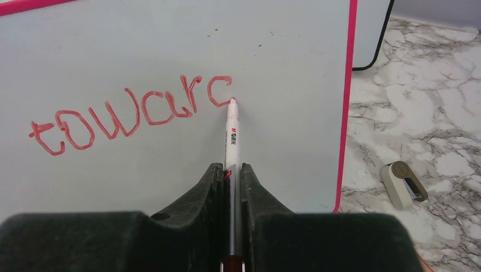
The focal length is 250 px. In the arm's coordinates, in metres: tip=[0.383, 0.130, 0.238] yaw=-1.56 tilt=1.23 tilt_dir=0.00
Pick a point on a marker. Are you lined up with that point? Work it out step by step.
Marker: pixel (232, 188)
Spot straight below the gripper: (235, 204)
Error right in the image ≈ 0.001 m
Error up in the image ≈ -0.018 m, ignoring height (the point only appears above the landing spot because of the viewpoint)
Image right, in the arm's axes = (cos(yaw), sin(yaw)) = (cos(-1.56), sin(-1.56)) = (0.011, -1.000)
Image up, in the arm's axes = (-sin(yaw), cos(yaw)) = (1.000, 0.011)
Move = error right × image right + error up × image up = 0.001 × (0.011, -1.000) + (-0.018) × (1.000, 0.011) = (-0.018, -0.001) m
Target = tip + move = (0.383, 0.130) + (-0.018, -0.001) = (0.365, 0.129) m
Distance to move = √((-0.018)² + (-0.001)²) = 0.018 m
Lined up (within 0.02 m)? 0.018 < 0.02, so yes
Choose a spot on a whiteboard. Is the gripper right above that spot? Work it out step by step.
Whiteboard: pixel (92, 53)
Spot straight below the gripper: (235, 204)
Error right in the image ≈ -0.090 m
Error up in the image ≈ 0.071 m
Image right, in the arm's axes = (cos(yaw), sin(yaw)) = (cos(-1.56), sin(-1.56)) = (0.011, -1.000)
Image up, in the arm's axes = (-sin(yaw), cos(yaw)) = (1.000, 0.011)
Move = error right × image right + error up × image up = -0.090 × (0.011, -1.000) + 0.071 × (1.000, 0.011) = (0.070, 0.091) m
Target = tip + move = (0.383, 0.130) + (0.070, 0.091) = (0.453, 0.221) m
Distance to move = √(0.070² + 0.091²) = 0.115 m
Lined up (within 0.02 m)? 0.115 ≥ 0.02, so no
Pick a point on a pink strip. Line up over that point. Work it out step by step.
Pink strip: pixel (349, 45)
Spot straight below the gripper: (235, 204)
Error right in the image ≈ 0.089 m
Error up in the image ≈ 0.097 m
Image right, in the arm's axes = (cos(yaw), sin(yaw)) = (cos(-1.56), sin(-1.56)) = (0.011, -1.000)
Image up, in the arm's axes = (-sin(yaw), cos(yaw)) = (1.000, 0.011)
Move = error right × image right + error up × image up = 0.089 × (0.011, -1.000) + 0.097 × (1.000, 0.011) = (0.098, -0.088) m
Target = tip + move = (0.383, 0.130) + (0.098, -0.088) = (0.481, 0.042) m
Distance to move = √(0.098² + (-0.088)²) = 0.132 m
Lined up to begin with (within 0.02 m)? 0.132 ≥ 0.02, so no
